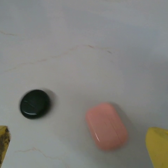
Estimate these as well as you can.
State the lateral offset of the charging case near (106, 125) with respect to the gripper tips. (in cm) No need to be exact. 4 right
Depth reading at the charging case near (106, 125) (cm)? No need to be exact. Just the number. 18
